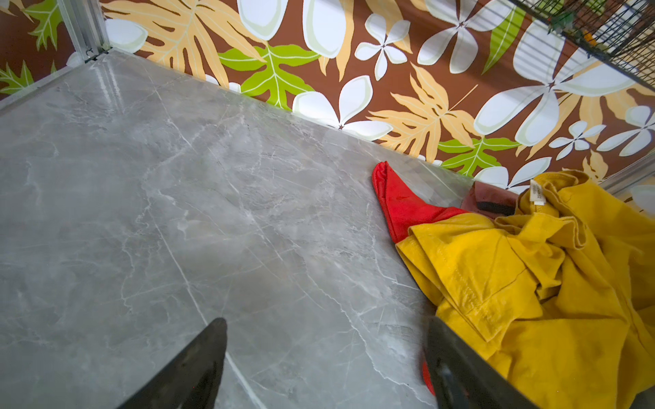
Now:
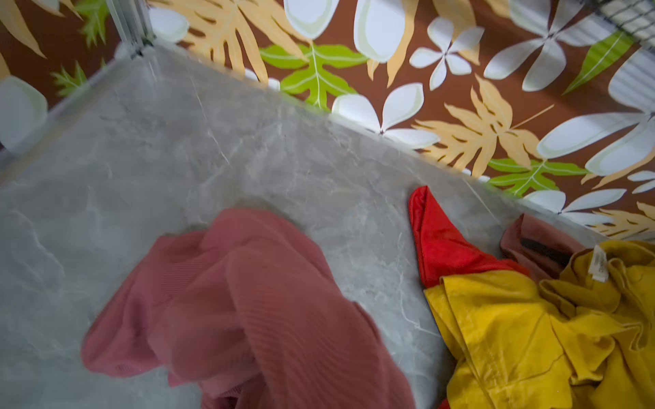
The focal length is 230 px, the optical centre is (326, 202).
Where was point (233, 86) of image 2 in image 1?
[193, 85]
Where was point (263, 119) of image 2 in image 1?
[225, 112]
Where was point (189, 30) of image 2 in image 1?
[148, 39]
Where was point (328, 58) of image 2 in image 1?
[283, 57]
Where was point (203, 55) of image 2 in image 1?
[162, 63]
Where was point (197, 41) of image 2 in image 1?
[156, 50]
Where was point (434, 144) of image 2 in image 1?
[389, 133]
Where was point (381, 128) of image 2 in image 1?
[340, 122]
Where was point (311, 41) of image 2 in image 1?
[266, 42]
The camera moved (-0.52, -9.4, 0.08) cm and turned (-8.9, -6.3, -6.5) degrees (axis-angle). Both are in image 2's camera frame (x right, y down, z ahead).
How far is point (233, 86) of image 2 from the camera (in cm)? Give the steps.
Same point in image 1: (193, 85)
Lens distortion: small, but non-square pixels can throw off triangulation
Depth ≈ 39.5 cm
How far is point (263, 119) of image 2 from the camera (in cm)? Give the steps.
Same point in image 1: (225, 112)
Lens distortion: small
Without the rotation = (225, 112) rotated by (8.9, 6.3, 6.5) degrees = (260, 62)
Parallax in y = 62 − 119 = -57 px
Pixels from centre = 62 − 202 = -140 px
Depth = (focal length × move down − pixels from centre × move ahead) ÷ parallax = (230 × (-9.4) − (-140) × 0.08) ÷ (-57) = (-2162 − (-11.2)) ÷ (-57) = -2150.8 ÷ (-57) = 37.7 cm
